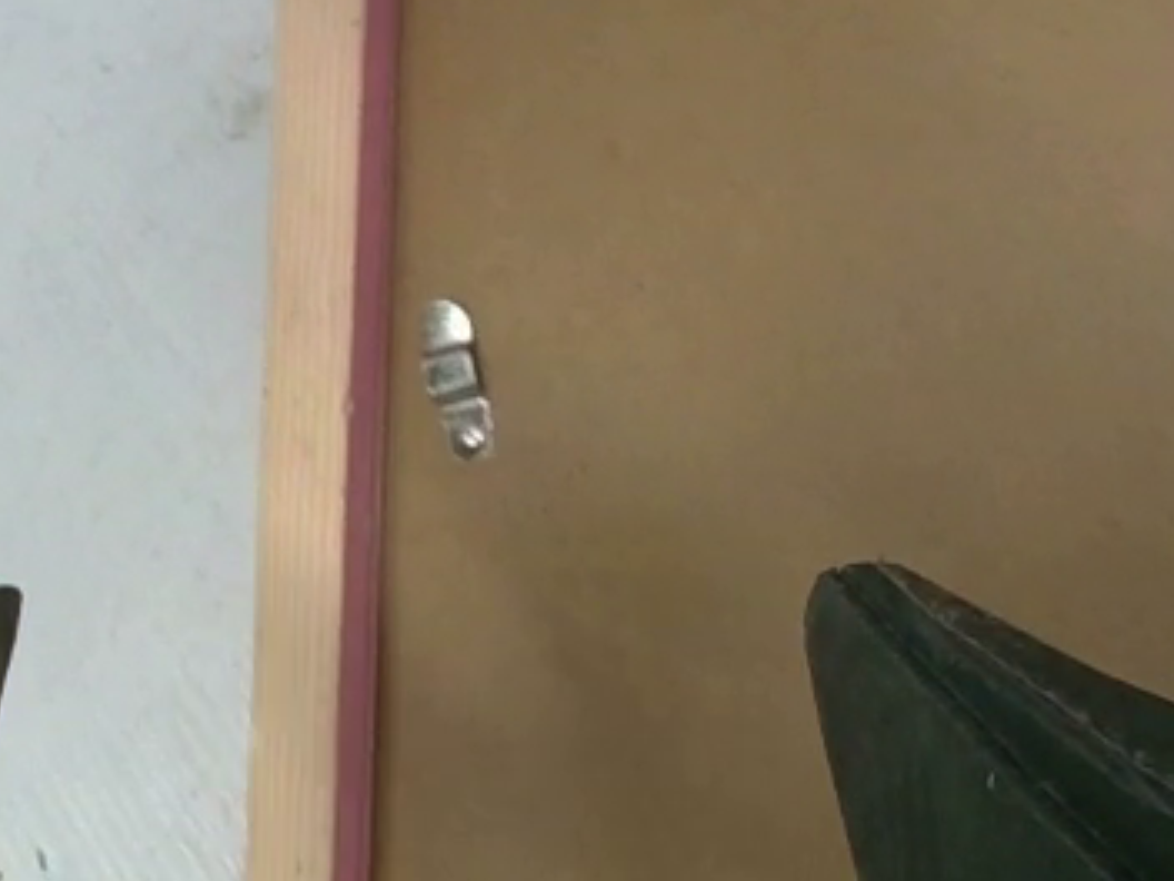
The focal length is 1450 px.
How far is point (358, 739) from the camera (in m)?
0.214
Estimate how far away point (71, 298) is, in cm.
25.7
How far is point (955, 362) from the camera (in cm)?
18.5
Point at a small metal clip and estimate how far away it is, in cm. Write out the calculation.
Position in the image: (455, 388)
Edge pixels: (437, 301), (471, 458)
Apparent size = √((471 − 437)² + (458 − 301)²) = 161 px
Actual size ≈ 2.4 cm
Distance from the camera = focal length × actual size ÷ apparent size = 1450 × 2.4 ÷ 161 = 21.6 cm
